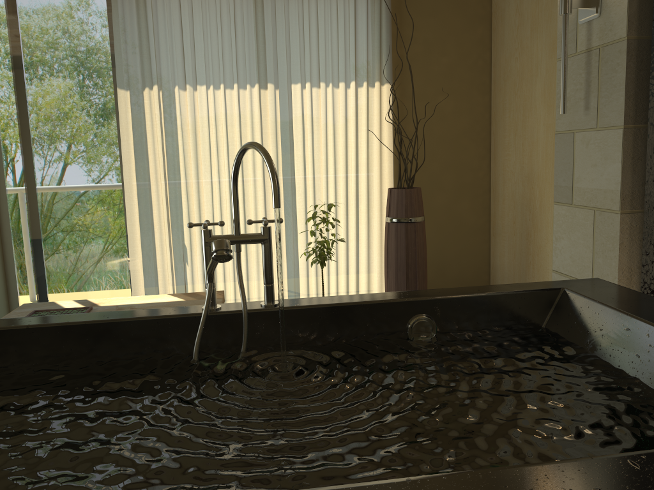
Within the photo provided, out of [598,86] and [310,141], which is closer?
[598,86]

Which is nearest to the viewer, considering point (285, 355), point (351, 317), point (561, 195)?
point (285, 355)

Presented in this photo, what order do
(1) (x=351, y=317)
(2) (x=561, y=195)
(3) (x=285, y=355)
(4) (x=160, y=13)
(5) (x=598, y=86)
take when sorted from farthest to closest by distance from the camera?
(4) (x=160, y=13), (2) (x=561, y=195), (5) (x=598, y=86), (1) (x=351, y=317), (3) (x=285, y=355)

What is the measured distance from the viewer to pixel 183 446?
3.51ft

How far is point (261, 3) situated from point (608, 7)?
84.1 inches

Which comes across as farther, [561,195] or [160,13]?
[160,13]

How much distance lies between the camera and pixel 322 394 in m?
1.27

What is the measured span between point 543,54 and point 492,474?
2.95 m

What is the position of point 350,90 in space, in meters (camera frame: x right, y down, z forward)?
(0.15, -0.95, 3.68)

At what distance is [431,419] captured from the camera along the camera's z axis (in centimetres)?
113

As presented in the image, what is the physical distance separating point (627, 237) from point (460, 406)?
128 cm

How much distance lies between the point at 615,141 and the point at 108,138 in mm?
2993

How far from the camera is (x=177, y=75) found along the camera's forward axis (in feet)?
11.6

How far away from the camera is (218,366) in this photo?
1.46 meters

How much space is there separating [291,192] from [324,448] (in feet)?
9.13

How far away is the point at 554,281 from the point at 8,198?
11.1ft

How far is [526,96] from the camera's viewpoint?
133 inches

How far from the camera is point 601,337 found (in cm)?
146

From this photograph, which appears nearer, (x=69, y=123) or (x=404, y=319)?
(x=404, y=319)

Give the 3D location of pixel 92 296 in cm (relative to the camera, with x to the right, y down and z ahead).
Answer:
(-159, 41, 384)

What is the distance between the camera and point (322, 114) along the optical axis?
145 inches

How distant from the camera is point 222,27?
139 inches

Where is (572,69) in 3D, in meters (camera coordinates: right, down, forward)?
(1.01, -0.69, 2.33)
